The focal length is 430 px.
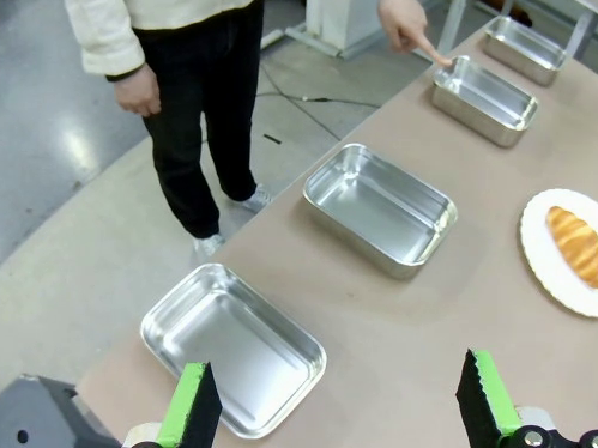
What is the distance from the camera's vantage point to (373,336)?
1.649 feet

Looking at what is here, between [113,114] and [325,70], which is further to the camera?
[325,70]

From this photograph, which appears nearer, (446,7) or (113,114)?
(113,114)

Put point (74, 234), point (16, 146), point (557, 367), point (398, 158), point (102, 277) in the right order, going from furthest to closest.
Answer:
1. point (16, 146)
2. point (74, 234)
3. point (102, 277)
4. point (398, 158)
5. point (557, 367)

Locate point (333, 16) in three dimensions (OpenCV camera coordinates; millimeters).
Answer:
(181, -1113, 2141)

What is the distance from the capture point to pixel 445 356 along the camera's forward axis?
489mm

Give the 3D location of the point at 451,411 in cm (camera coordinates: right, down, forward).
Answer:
(17.7, 21.6, 45.0)

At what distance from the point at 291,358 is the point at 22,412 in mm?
793

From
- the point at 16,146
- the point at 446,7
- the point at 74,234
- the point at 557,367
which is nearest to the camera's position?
the point at 557,367

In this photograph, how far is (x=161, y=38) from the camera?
2.537 ft

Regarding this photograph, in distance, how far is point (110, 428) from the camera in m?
0.429

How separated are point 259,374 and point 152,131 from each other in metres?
0.770

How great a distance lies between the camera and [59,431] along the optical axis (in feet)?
2.612

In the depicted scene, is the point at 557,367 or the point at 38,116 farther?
the point at 38,116

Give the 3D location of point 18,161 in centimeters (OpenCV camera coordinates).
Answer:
(-140.1, -33.6, 185.2)

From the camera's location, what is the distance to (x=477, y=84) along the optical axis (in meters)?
0.755

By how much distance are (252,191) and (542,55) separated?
108.2cm

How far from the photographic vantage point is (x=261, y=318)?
0.493m

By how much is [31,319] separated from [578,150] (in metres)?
1.794

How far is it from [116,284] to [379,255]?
4.212ft

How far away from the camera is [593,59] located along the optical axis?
8.189 ft

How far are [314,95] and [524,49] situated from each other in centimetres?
130.1

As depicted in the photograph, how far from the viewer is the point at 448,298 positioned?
53.1 cm
